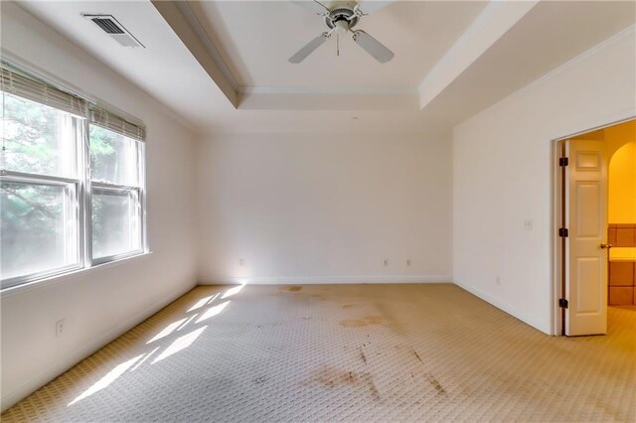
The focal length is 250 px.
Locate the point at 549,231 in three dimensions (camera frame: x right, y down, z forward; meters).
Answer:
(2.35, 0.21, 2.54)

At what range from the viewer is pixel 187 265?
3.94 meters

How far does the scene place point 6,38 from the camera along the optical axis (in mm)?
1568

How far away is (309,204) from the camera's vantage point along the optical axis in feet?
14.1

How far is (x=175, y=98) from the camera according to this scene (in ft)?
9.77

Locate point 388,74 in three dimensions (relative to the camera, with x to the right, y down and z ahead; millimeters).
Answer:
(826, -1611, 2941)

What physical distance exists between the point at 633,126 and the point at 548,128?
1.60m

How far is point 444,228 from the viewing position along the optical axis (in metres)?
4.31

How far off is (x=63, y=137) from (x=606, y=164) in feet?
16.5

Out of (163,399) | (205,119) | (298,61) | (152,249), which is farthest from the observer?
(205,119)

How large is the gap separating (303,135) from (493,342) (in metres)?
3.72

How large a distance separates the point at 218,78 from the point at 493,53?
2.59 m

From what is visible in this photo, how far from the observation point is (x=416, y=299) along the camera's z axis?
11.7ft

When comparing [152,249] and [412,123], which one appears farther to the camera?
[412,123]

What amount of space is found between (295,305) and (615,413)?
281cm

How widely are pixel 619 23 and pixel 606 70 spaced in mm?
339

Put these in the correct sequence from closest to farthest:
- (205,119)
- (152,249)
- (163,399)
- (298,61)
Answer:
(163,399), (298,61), (152,249), (205,119)

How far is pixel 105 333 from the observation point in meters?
2.35

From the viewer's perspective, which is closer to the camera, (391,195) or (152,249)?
(152,249)

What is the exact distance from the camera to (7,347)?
157 cm

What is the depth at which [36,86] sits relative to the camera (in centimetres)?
177

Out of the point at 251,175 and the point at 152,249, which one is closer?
the point at 152,249

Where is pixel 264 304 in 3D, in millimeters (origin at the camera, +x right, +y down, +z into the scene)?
(-723, 1263, 3393)
